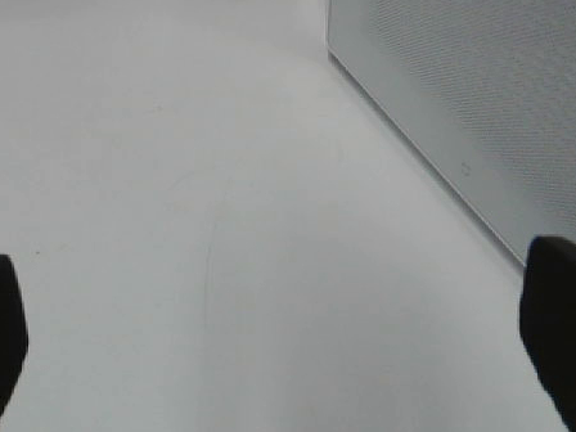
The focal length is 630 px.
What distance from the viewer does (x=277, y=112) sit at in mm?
508

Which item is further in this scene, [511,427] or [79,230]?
[79,230]

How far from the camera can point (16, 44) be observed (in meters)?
0.559

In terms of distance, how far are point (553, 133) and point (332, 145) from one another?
0.178 m

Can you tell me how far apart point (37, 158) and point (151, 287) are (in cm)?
15.0

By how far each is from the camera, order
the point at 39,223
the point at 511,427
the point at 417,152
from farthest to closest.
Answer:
1. the point at 417,152
2. the point at 39,223
3. the point at 511,427

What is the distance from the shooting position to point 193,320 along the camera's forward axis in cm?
39.6

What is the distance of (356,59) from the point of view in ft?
1.671

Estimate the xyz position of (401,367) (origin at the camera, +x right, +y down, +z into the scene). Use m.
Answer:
(0.066, 0.087, 0.381)

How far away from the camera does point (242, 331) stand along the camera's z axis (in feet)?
1.288

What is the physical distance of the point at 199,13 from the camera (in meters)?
0.588

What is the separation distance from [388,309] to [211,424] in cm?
12.6

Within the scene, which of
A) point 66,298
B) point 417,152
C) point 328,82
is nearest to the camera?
point 66,298

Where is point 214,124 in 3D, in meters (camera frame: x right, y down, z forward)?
(-0.059, -0.073, 0.500)

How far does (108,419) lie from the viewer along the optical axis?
361 mm

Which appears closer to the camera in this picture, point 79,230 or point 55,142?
point 79,230

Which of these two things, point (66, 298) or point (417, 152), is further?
point (417, 152)

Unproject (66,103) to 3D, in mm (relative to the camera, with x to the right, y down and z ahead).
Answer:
(-182, -92, 513)

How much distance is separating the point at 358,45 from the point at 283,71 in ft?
0.239

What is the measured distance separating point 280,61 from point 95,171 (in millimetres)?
188

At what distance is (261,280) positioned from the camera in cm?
41.4

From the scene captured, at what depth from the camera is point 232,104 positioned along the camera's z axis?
51.3cm

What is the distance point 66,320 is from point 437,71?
0.285m
